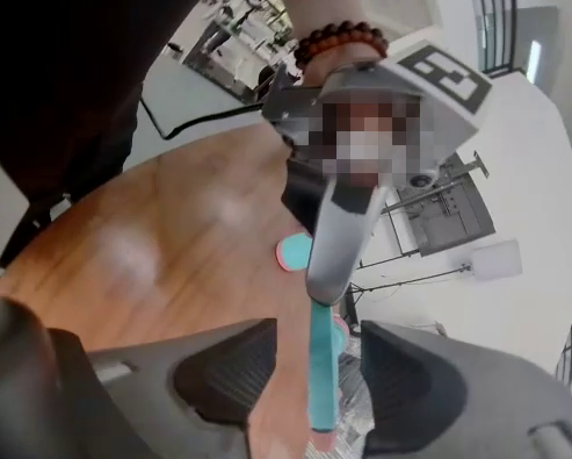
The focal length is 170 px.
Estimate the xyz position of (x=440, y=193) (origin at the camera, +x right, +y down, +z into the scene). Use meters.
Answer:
(1.197, -0.297, 1.042)

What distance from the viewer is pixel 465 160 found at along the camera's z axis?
1.063m

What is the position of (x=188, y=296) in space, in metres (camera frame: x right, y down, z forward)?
(-0.148, 0.098, 0.243)

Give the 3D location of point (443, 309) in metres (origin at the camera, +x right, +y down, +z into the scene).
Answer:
(1.325, 0.701, 1.050)

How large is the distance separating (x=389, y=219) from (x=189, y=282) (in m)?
1.688

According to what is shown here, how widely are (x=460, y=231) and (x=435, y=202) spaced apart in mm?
312

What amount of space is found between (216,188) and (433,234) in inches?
60.24

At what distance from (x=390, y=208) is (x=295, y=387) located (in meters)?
1.392

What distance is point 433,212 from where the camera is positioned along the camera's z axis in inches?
43.80

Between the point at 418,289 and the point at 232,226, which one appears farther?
the point at 418,289

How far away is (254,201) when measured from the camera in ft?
1.336

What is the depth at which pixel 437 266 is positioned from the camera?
113.1cm

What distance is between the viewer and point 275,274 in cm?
37.7

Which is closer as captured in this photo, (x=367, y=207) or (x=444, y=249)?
(x=367, y=207)

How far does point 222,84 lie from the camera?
154.8 cm

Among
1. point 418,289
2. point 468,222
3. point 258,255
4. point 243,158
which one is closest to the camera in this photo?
point 258,255

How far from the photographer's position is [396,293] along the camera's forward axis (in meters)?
1.363

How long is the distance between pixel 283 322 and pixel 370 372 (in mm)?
311

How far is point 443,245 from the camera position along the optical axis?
3.460 ft

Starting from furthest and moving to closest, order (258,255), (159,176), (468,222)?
(468,222) > (258,255) > (159,176)

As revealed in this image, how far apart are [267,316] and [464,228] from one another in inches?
61.35

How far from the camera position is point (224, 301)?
279 mm

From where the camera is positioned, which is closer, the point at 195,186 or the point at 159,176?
the point at 159,176
